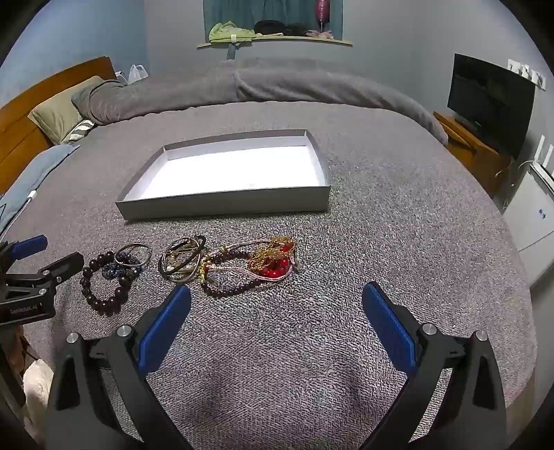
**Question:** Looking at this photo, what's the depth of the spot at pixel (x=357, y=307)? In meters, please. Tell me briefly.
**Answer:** In this image, the depth of the spot at pixel (x=357, y=307) is roughly 0.18 metres.

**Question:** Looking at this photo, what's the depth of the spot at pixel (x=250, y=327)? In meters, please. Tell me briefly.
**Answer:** In this image, the depth of the spot at pixel (x=250, y=327) is roughly 0.17 metres.

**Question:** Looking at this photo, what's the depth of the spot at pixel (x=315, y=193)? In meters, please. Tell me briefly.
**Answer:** In this image, the depth of the spot at pixel (x=315, y=193) is roughly 0.24 metres.

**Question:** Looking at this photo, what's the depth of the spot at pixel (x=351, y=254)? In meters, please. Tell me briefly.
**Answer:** In this image, the depth of the spot at pixel (x=351, y=254) is roughly 0.21 metres.

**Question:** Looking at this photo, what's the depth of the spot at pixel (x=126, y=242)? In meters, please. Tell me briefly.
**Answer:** In this image, the depth of the spot at pixel (x=126, y=242) is roughly 0.23 metres.

